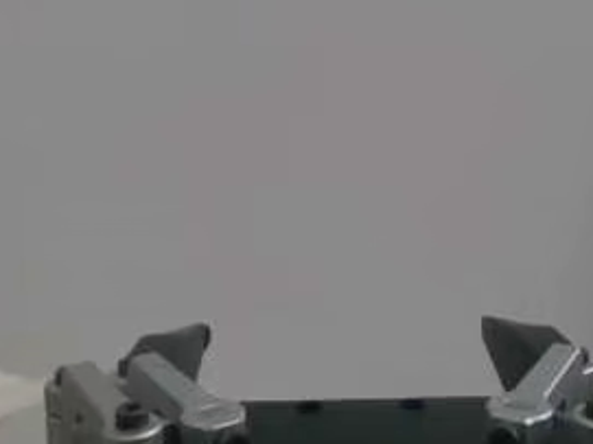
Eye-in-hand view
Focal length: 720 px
> camera to the spot at pixel <259, 14> distance pls
Use centimeters.
Close to 63.7 centimeters.
> What's the camera's distance to the spot at pixel <182, 311>, in centimeters?
Estimated at 62.9 centimeters.
> The spot at pixel <191, 241> to the spot at pixel <421, 370>, how far, in centimeters?
Around 22.5 centimeters.
> What depth does the camera see the spot at pixel <421, 370> at, in centimeters?
Depth: 60.6 centimeters.
> How far are the spot at pixel <182, 311> and the spot at pixel <259, 14> from each other, in centimeters?
About 26.9 centimeters, straight-line.
